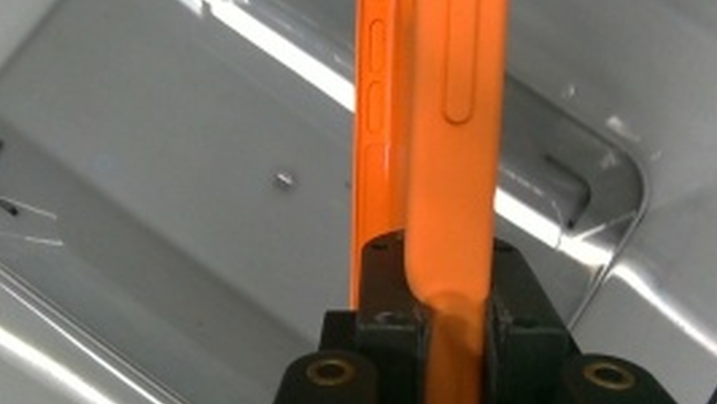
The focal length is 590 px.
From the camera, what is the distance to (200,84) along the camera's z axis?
0.717 feet

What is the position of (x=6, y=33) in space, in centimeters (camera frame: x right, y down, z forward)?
(-13.1, -6.2, 22.4)

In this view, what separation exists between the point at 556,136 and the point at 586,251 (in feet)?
0.142

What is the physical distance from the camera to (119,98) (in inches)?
8.60

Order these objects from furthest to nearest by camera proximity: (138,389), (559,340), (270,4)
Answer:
(270,4)
(138,389)
(559,340)

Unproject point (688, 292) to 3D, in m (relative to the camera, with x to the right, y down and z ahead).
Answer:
(0.117, 0.032, 0.201)

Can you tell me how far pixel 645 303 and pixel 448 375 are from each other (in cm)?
15.2

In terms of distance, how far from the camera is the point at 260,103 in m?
0.217

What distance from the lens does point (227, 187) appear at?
0.211 metres

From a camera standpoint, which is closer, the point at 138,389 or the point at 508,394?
the point at 508,394

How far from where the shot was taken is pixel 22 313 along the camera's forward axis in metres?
0.206

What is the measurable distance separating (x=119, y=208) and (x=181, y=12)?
0.252 ft

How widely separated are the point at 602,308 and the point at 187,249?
0.148 m

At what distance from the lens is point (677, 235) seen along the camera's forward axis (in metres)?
0.205

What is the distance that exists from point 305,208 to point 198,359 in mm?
64

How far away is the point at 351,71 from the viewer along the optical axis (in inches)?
8.57

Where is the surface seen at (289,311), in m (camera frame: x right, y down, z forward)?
(-0.024, 0.038, 0.203)

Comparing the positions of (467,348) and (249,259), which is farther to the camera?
(249,259)

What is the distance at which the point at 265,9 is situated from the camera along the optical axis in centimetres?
22.3

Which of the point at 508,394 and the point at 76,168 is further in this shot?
the point at 76,168

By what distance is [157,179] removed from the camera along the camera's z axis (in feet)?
0.697

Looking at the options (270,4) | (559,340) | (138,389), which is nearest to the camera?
(559,340)

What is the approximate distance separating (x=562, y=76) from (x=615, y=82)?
0.066ft
